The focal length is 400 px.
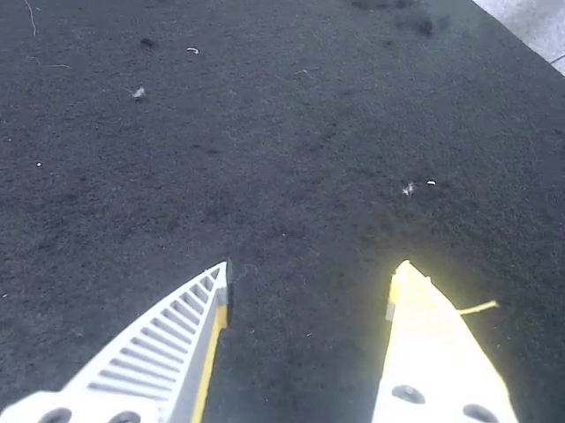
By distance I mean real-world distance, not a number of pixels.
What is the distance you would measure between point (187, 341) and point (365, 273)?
143 mm

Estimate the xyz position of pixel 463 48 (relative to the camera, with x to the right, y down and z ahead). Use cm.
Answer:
(17.8, -14.7, 37.7)

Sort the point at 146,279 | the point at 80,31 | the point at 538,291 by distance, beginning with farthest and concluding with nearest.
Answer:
1. the point at 80,31
2. the point at 538,291
3. the point at 146,279

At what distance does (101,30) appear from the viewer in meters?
0.287

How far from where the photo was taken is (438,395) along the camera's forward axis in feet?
0.247

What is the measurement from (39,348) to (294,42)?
278mm

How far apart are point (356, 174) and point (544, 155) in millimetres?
164

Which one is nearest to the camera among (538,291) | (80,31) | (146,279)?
(146,279)

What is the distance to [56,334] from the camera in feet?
0.562

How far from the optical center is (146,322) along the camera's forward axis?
0.098 m

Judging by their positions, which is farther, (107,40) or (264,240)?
(107,40)

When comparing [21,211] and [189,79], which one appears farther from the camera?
[189,79]

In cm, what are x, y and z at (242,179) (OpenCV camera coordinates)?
(-1.8, -1.6, 23.8)

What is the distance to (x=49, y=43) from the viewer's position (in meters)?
0.268

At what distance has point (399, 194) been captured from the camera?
25.7cm

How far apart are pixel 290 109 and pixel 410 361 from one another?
0.726ft

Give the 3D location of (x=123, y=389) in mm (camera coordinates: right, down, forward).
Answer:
(-29, 36, 78)

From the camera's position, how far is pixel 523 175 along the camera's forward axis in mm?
291

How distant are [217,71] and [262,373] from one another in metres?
0.206

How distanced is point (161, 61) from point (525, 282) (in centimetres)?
27.3

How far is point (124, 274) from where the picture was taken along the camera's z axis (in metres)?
0.192

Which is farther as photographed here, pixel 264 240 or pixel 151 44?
pixel 151 44

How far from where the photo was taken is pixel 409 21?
0.391m
